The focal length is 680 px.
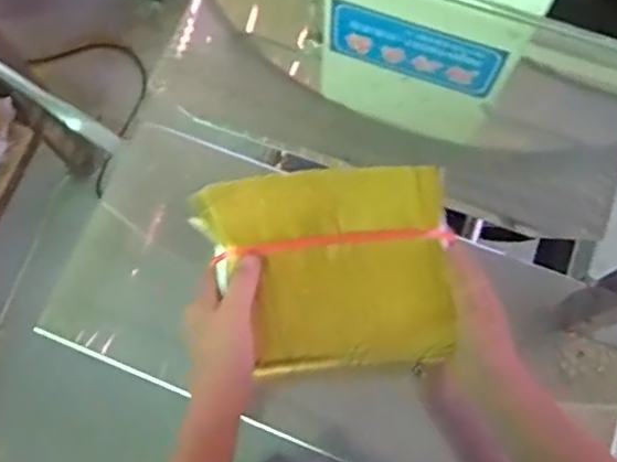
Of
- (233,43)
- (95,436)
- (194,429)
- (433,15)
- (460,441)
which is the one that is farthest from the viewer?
(95,436)

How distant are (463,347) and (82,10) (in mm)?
1392

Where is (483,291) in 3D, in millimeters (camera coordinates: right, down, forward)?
(148, 51, 580)

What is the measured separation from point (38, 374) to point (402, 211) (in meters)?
1.10

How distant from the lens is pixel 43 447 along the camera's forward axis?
4.611 feet

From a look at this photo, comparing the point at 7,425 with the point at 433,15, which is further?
the point at 7,425

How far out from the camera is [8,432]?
4.544 ft

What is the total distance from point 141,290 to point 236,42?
0.60m

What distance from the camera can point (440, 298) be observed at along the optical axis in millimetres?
574

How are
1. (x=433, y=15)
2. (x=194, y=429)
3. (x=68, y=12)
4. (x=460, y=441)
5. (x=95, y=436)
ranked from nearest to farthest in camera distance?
1. (x=194, y=429)
2. (x=460, y=441)
3. (x=433, y=15)
4. (x=95, y=436)
5. (x=68, y=12)

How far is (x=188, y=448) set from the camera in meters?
0.49

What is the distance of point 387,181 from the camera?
0.60 metres

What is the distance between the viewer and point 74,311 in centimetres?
147.9

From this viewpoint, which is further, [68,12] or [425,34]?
[68,12]

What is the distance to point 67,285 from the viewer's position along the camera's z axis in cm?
146.4

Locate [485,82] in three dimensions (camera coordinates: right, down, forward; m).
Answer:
(0.237, -0.200, 0.923)

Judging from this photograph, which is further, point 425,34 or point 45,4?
point 45,4

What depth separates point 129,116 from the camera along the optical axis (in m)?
1.67

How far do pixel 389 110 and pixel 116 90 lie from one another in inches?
33.61

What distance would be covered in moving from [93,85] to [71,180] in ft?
1.03

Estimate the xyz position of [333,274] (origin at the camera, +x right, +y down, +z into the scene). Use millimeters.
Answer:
(21, 36, 569)

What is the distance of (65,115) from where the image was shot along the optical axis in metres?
0.74

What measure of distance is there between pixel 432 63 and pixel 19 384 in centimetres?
106.1
